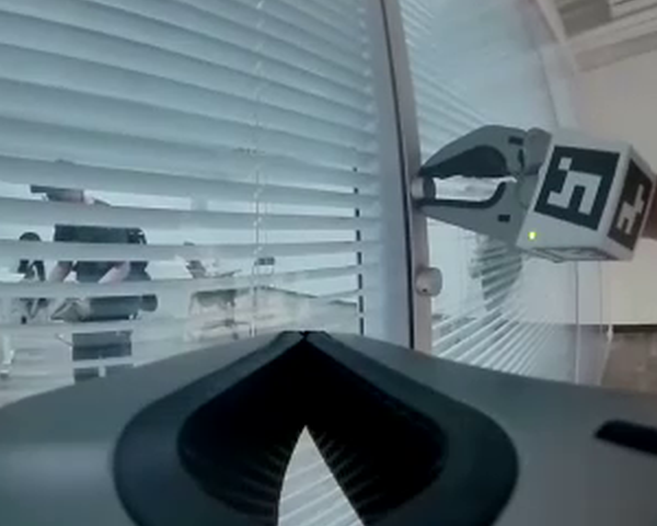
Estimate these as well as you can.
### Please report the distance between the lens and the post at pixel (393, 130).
337 millimetres

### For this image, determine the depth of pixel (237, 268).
229 millimetres

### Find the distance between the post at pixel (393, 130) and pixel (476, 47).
390 millimetres

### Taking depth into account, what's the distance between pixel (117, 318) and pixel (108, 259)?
35 millimetres

